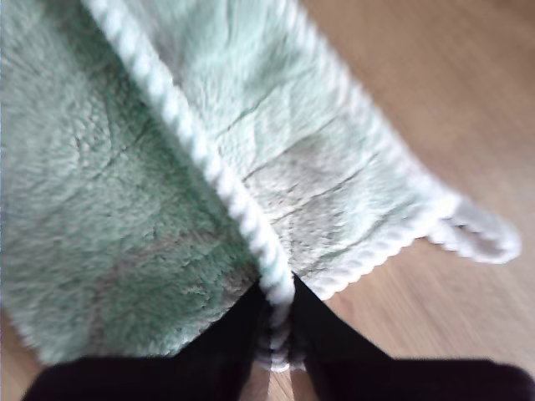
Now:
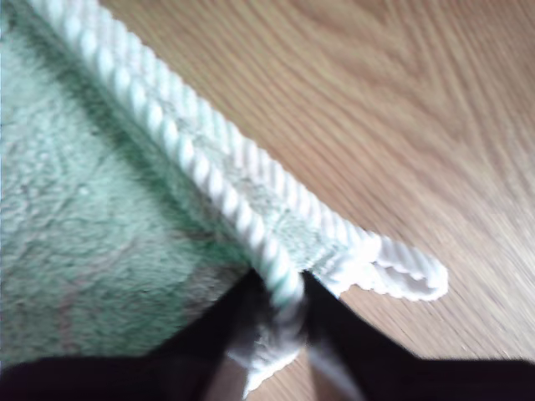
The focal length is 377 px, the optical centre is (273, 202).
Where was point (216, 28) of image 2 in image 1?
out of view
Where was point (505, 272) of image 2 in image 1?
out of view
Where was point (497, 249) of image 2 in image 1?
out of view
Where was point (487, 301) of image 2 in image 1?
out of view
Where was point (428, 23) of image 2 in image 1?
out of view
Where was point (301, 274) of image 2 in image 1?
moved
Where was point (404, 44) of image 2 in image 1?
out of view
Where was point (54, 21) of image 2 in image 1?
out of view
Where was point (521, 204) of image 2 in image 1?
out of view
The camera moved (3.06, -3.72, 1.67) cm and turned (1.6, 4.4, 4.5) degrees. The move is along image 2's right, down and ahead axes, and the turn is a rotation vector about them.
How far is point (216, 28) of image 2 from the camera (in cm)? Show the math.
Match in image 1: out of view, so can't triangulate
Depth: about 13.2 cm
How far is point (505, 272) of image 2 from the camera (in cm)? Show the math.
Match in image 1: out of view, so can't triangulate
Depth: about 15.9 cm
